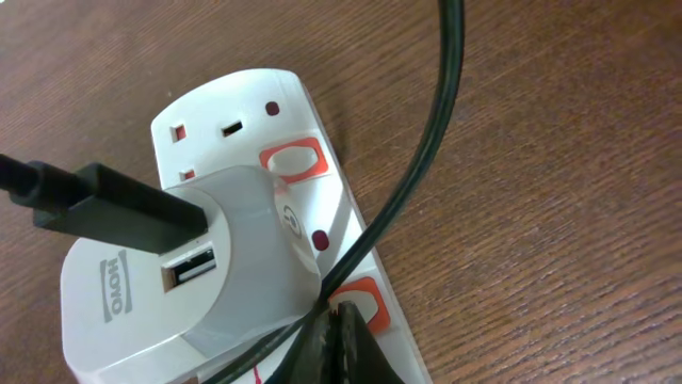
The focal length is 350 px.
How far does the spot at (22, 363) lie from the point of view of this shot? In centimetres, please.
15.9
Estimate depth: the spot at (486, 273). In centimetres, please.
11.7
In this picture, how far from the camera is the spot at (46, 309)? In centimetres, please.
16.5
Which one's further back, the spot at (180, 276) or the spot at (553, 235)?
spot at (553, 235)
